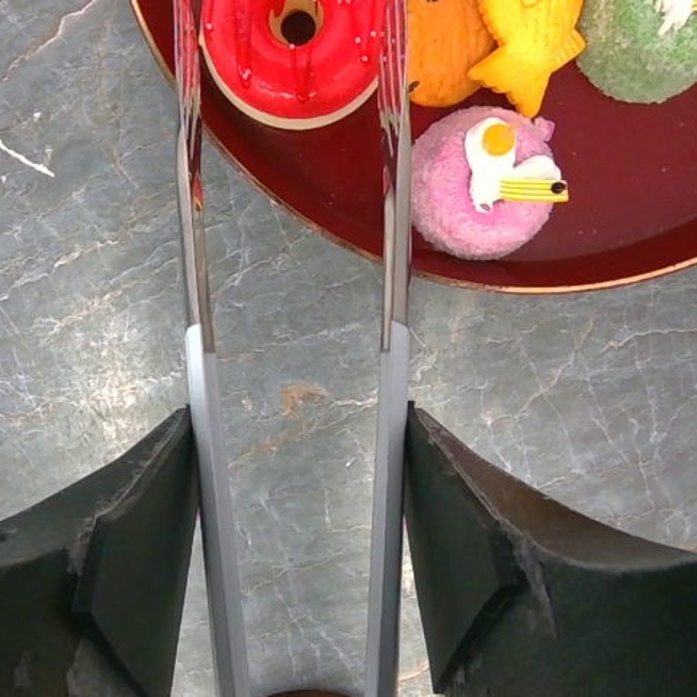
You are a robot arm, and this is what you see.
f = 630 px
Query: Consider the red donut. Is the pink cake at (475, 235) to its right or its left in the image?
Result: right
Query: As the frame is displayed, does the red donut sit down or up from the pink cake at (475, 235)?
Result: up
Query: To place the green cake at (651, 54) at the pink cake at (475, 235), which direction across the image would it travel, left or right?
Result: left
